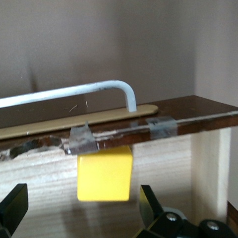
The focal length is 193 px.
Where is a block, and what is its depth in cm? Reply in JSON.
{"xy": [104, 174], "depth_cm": 16.7}
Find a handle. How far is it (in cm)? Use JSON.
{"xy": [38, 99], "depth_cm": 16.6}
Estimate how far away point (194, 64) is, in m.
0.310
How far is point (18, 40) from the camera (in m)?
0.286
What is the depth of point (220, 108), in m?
0.152
